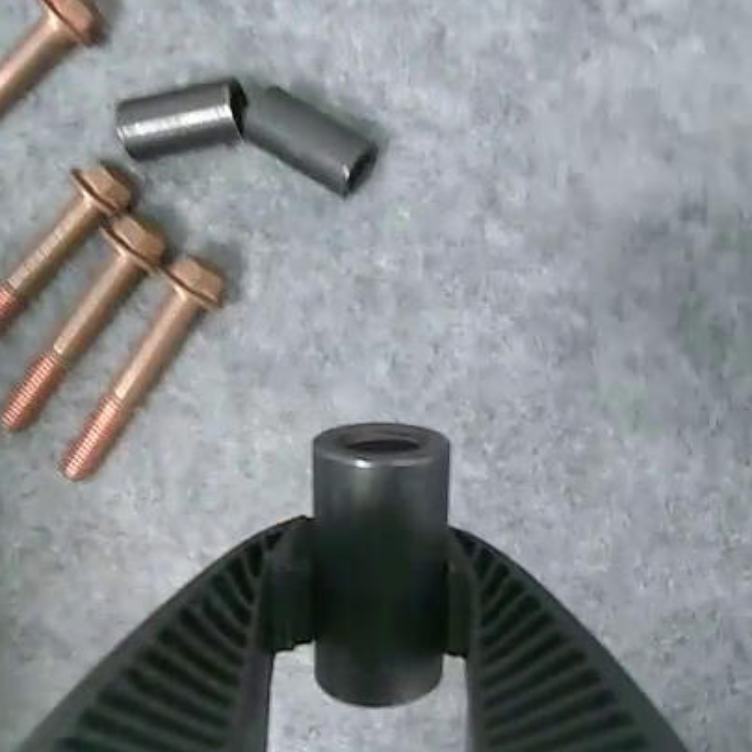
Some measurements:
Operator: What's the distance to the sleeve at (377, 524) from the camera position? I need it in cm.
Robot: The sleeve at (377, 524) sits about 11 centimetres away.
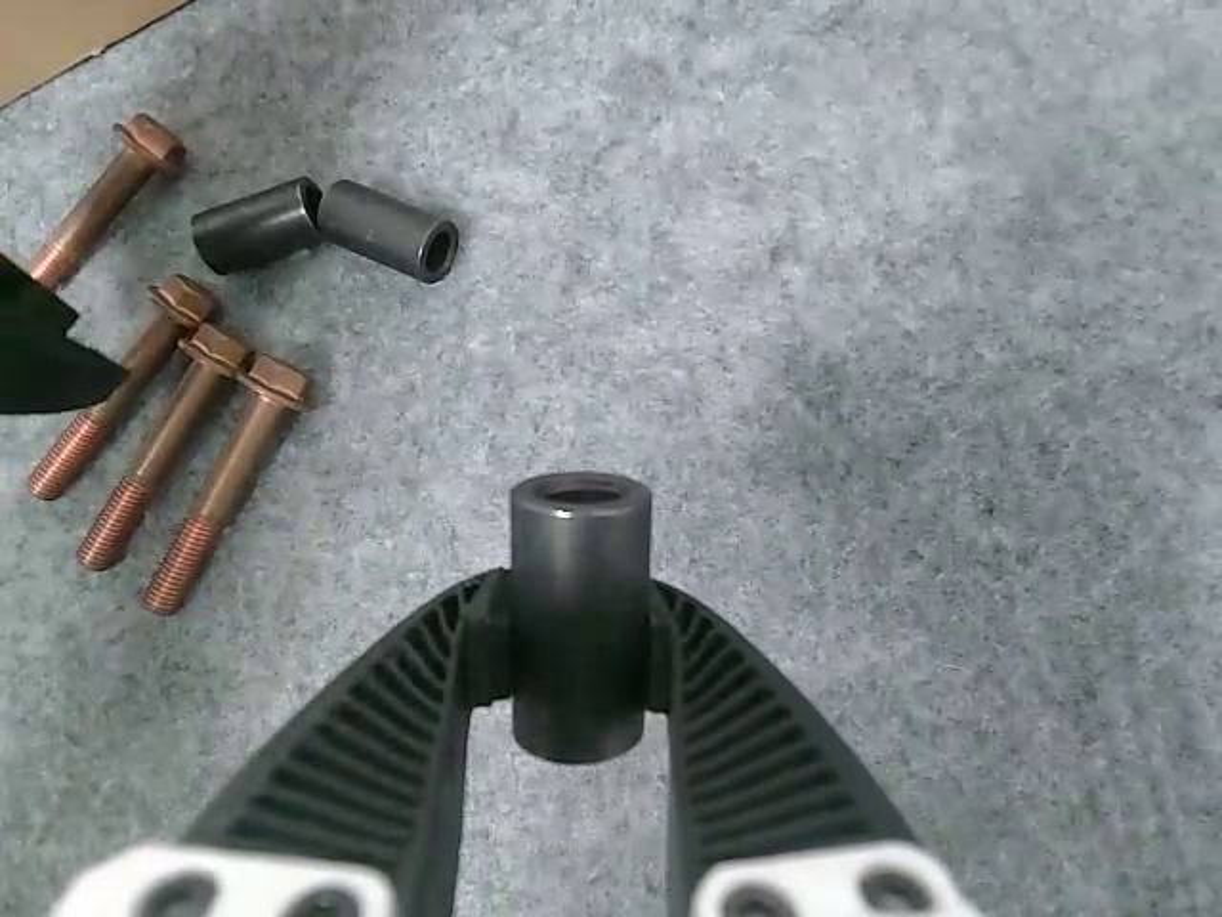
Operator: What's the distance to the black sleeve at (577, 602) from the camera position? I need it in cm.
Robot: The black sleeve at (577, 602) sits about 12 centimetres away.
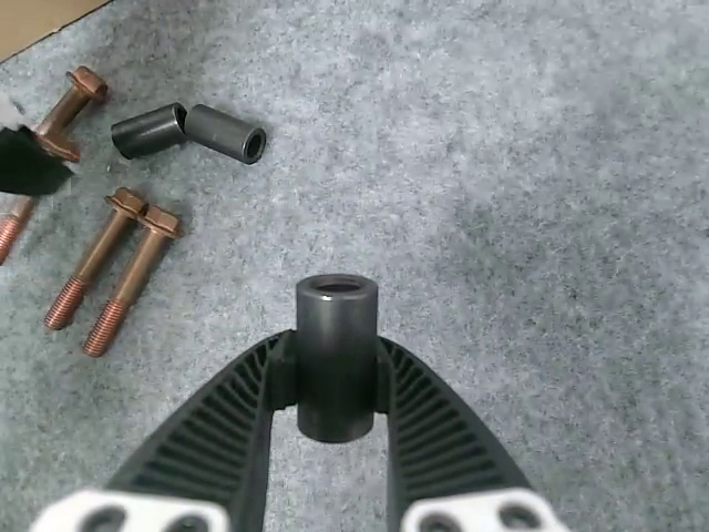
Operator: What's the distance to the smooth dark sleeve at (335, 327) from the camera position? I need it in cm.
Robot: The smooth dark sleeve at (335, 327) sits about 11 centimetres away.
